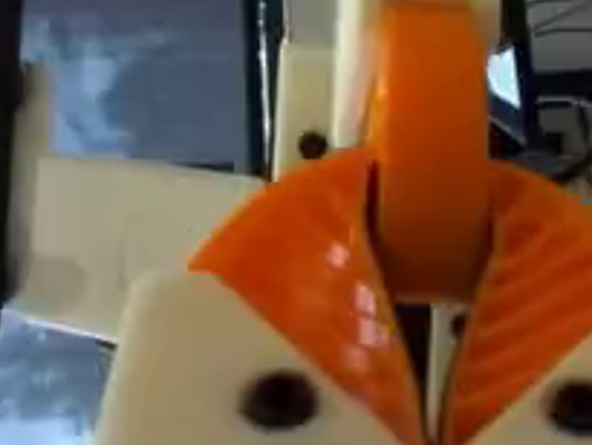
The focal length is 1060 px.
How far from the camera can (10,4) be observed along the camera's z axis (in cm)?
34.6

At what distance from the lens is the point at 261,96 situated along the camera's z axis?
2607mm

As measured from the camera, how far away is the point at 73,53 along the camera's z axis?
275.4 cm

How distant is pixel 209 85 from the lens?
2.69 meters

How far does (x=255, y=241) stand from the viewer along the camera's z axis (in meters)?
0.17

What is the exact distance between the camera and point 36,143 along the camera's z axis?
0.35m

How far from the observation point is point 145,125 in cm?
265.4

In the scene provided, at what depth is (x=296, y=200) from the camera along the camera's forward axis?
173 millimetres
